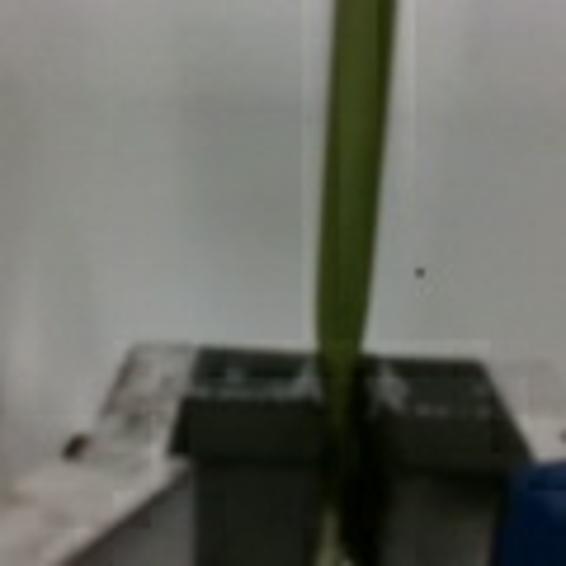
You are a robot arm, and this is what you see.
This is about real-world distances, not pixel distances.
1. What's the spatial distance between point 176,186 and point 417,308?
~10.4 cm
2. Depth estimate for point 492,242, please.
~27.2 cm
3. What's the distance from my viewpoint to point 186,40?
~24.1 cm
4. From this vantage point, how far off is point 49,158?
~25.7 cm
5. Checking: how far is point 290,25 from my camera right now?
~24.1 cm
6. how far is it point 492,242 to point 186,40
~13.2 cm
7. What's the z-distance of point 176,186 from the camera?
~26.1 cm
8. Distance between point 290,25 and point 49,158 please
~9.6 cm
